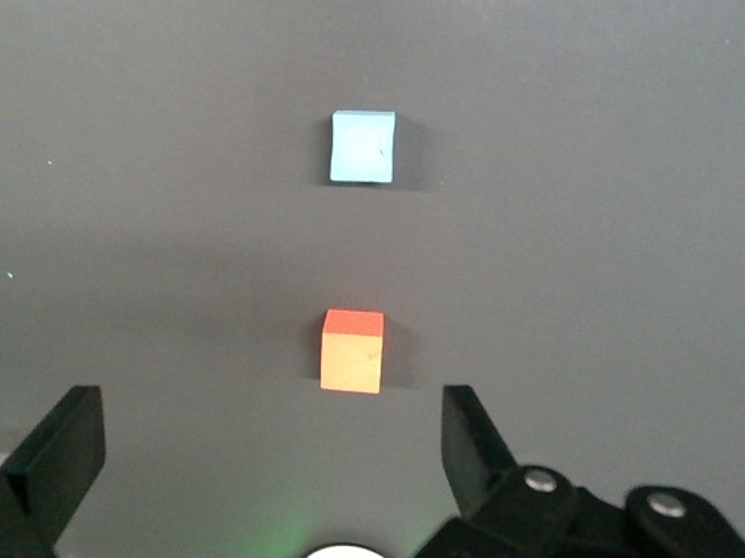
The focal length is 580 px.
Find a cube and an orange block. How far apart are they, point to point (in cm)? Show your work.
Cube: at (363, 133), depth ≈ 55.1 cm
Orange block: at (353, 333), depth ≈ 58.6 cm
Gap in the image plane ≈ 19.9 cm
Depth gap = 58.6 - 55.1 = 3.5 cm
Straight-line distance = √(gap in the image plane² + depth gap²) = √(19.9² + 3.5²) = 20.2 cm
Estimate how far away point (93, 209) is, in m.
0.653
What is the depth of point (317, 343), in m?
0.647
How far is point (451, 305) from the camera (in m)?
0.617
